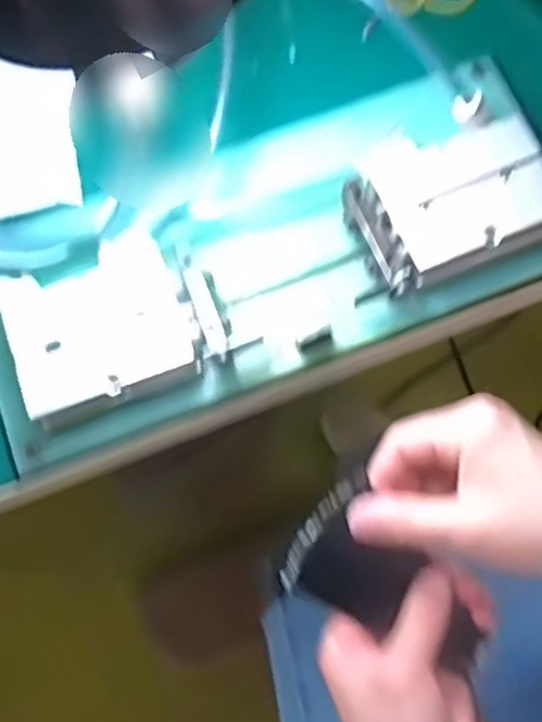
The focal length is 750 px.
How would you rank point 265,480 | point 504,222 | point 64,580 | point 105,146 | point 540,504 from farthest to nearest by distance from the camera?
point 265,480 > point 64,580 > point 105,146 > point 504,222 > point 540,504

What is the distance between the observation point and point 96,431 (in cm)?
33.9

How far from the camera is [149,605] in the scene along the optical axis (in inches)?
40.42

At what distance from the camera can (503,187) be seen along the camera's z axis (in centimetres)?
33.8

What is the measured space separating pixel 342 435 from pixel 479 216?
0.717 metres

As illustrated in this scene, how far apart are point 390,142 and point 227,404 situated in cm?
14.5

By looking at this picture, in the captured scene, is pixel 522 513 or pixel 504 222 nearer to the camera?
pixel 522 513

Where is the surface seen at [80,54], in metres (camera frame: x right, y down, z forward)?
(-0.055, -0.089, 0.231)

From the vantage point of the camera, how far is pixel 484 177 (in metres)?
0.341

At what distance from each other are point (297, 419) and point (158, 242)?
2.562 ft

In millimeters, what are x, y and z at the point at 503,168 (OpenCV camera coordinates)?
(105, -86, 341)

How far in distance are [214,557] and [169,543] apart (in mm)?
71

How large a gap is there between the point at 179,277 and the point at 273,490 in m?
0.797

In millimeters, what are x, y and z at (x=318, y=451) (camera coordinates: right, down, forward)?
(71, 134, 1109)

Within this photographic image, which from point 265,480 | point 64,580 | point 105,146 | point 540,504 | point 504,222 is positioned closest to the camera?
point 540,504

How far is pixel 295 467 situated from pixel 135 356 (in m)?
0.800

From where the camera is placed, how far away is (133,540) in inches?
40.50

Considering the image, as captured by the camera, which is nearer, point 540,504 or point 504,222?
point 540,504

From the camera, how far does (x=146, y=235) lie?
34.8 cm

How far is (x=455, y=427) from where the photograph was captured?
313mm

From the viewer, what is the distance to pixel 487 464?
303 mm

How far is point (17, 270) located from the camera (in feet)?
1.149

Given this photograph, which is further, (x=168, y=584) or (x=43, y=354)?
(x=168, y=584)
